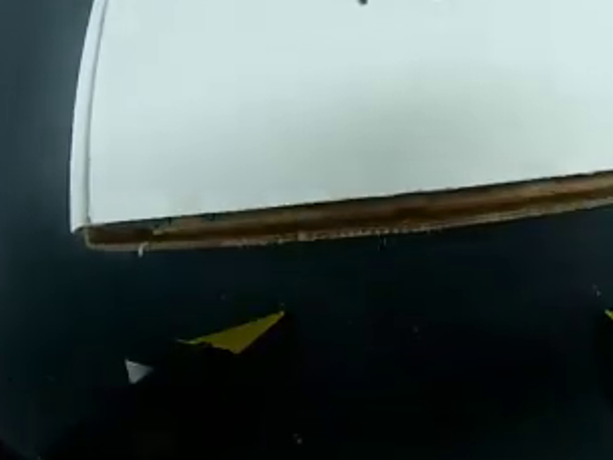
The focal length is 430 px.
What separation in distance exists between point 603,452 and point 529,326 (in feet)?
0.20

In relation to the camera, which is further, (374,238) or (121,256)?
(121,256)

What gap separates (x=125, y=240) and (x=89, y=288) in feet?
0.10

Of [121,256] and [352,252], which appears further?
[121,256]

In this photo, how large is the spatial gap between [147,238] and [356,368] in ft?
0.28

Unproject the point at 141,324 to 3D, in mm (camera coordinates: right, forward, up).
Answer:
(-65, 152, -36)

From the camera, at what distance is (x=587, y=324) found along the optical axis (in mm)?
111

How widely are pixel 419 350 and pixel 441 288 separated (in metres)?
0.02

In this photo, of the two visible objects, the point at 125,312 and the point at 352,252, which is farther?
the point at 125,312

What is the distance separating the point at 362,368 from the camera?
5.10 inches

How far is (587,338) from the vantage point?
11.1 cm

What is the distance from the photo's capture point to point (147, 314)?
0.15 metres

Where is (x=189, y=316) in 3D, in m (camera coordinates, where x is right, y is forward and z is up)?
(-0.043, 0.146, -0.031)

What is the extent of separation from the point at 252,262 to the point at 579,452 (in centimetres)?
13.0

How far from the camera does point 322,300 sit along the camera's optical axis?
0.13 meters

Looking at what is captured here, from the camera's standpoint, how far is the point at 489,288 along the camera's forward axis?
0.12m

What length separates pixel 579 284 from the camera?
0.367 feet

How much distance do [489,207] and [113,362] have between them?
15.5 cm

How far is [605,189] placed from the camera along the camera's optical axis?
10.9 cm

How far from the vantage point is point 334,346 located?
0.13 meters

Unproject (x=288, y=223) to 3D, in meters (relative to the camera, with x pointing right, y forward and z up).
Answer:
(-0.006, 0.134, 0.002)
